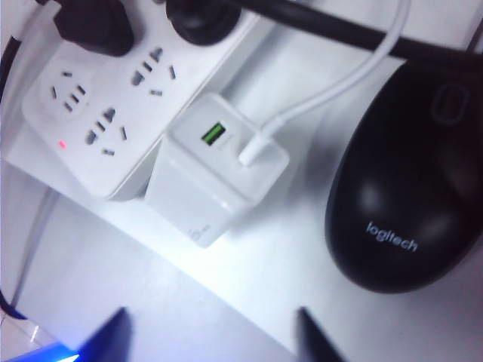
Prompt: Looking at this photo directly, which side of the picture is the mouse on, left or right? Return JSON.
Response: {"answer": "right"}

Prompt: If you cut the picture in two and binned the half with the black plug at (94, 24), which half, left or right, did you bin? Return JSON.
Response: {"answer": "left"}

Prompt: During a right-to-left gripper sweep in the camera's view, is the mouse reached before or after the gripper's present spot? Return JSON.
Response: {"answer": "before"}

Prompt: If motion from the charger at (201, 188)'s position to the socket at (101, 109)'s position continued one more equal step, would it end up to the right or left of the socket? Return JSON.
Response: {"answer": "left"}

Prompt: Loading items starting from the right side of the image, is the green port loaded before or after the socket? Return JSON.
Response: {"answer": "before"}

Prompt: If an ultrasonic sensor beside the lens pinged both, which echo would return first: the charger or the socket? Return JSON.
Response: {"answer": "the charger"}

